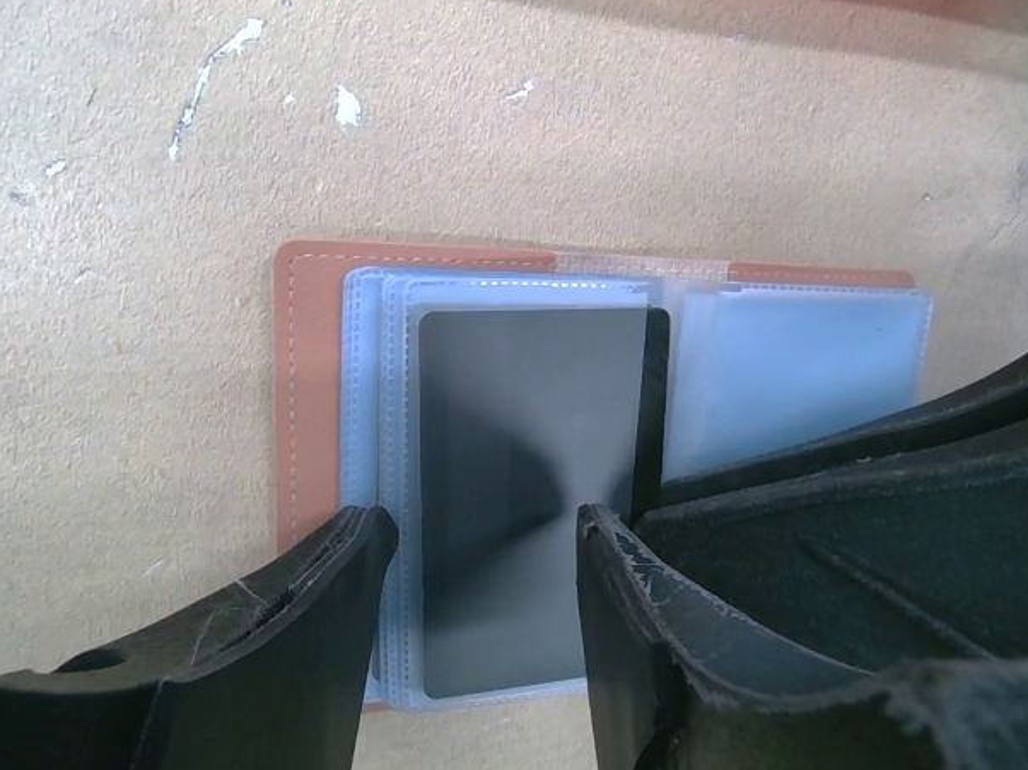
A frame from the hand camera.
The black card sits 15.5 cm from the camera.
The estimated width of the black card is 5.3 cm.
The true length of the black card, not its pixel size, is 8.6 cm.
